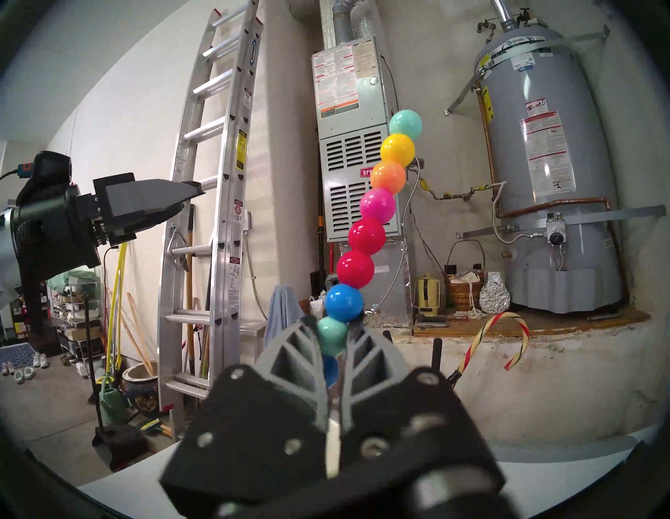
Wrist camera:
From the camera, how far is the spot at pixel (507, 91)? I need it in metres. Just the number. 1.095
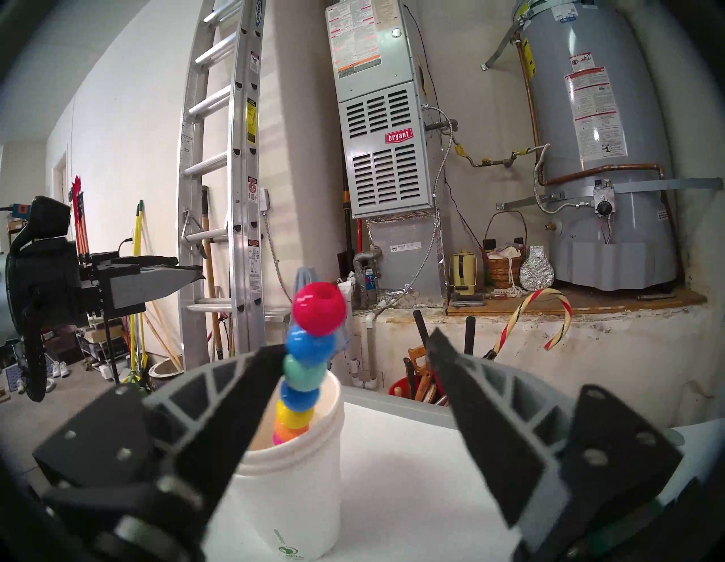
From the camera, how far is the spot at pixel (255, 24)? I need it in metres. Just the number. 1.078
